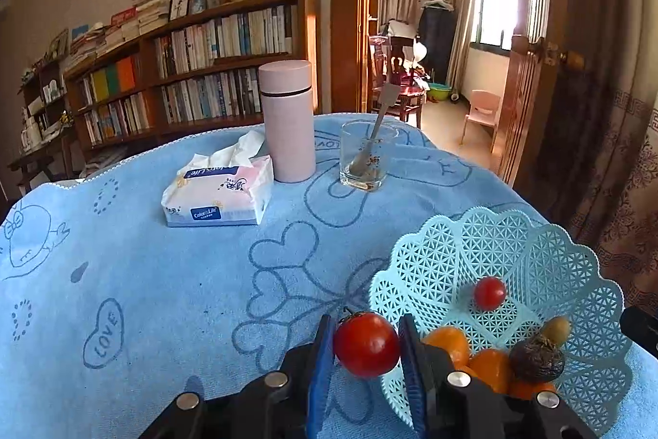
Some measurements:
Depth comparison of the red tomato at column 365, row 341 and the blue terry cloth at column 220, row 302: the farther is the blue terry cloth.
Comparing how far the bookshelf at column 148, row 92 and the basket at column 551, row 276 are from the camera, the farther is the bookshelf.
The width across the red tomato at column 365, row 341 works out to 25 millimetres.
